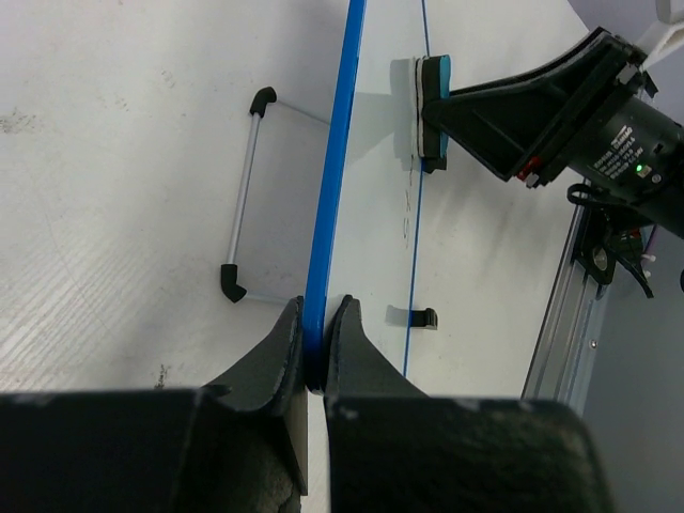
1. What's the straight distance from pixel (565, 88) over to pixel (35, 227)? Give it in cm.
31.9 centimetres.
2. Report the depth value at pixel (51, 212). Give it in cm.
23.0 centimetres.
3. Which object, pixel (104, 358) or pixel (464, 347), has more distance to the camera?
Pixel (464, 347).
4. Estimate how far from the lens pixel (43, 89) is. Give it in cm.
23.8 centimetres.
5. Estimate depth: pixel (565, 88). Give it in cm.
25.8 centimetres.
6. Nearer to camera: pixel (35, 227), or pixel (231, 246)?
Pixel (35, 227).
